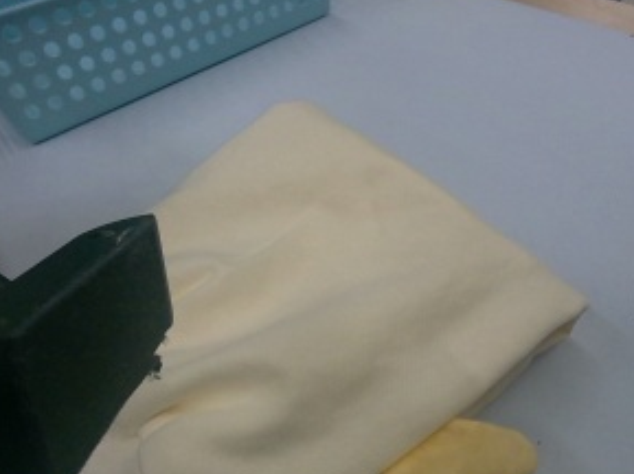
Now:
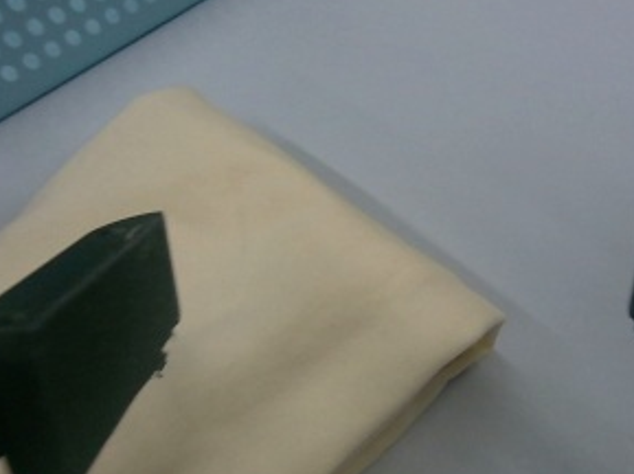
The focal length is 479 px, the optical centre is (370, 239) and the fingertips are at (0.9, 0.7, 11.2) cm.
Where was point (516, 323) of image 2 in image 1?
[589, 317]
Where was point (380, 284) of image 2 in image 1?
[495, 267]
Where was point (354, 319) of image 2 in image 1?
[479, 290]
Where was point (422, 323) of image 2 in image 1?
[534, 297]
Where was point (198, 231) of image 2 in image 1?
[340, 215]
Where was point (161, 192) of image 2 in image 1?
[312, 180]
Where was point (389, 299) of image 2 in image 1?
[506, 277]
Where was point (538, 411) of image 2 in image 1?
[610, 385]
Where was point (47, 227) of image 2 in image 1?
[210, 198]
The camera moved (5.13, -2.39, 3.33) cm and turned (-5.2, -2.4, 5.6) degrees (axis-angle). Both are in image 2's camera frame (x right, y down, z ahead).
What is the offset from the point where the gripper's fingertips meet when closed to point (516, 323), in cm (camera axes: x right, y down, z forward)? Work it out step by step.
In image 1: (589, 317)
Lens distortion: small
Without the rotation = (589, 317) rotated by (5.2, 2.4, -5.6) degrees = (616, 251)
Disparity in x = 616 − 516 = 100 px
Pixels from centre = 616 − 370 = 246 px
Depth = (focal length × move right − pixels from centre × move ahead) ÷ disparity = (479 × 5.13 − 246 × 3.33) ÷ 100 = (2457.27 − 819.18) ÷ 100 = 1638.09 ÷ 100 = 16.4 cm
Right of the camera = (x − centre x) × depth ÷ focal length = (516 − 370) × 16.4 ÷ 479 = 5.0 cm
Down from the camera = (y − centre y) × depth ÷ focal length = (323 − 239) × 16.4 ÷ 479 = 2.9 cm
From the fingertips = (right, down, depth) − fingertips = (5.0, 2.9, 16.4) − (0.9, 0.7, 11.2) = (4.1, 2.2, 5.2) cm
Between the fingers? no
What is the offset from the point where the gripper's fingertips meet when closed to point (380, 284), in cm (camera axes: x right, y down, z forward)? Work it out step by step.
In image 1: (495, 267)
Lens distortion: small
Without the rotation = (495, 267) rotated by (5.2, 2.4, -5.6) degrees = (517, 210)
Disparity in x = 517 − 380 = 137 px
Pixels from centre = 517 − 370 = 147 px
Depth = (focal length × move right − pixels from centre × move ahead) ÷ disparity = (479 × 5.13 − 147 × 3.33) ÷ 137 = (2457.27 − 489.51) ÷ 137 = 1967.76 ÷ 137 = 14.4 cm
Right of the camera = (x − centre x) × depth ÷ focal length = (380 − 370) × 14.4 ÷ 479 = 0.3 cm
Down from the camera = (y − centre y) × depth ÷ focal length = (284 − 239) × 14.4 ÷ 479 = 1.4 cm
From the fingertips = (right, down, depth) − fingertips = (0.3, 1.4, 14.4) − (0.9, 0.7, 11.2) = (-0.6, 0.7, 3.2) cm
Between the fingers? no
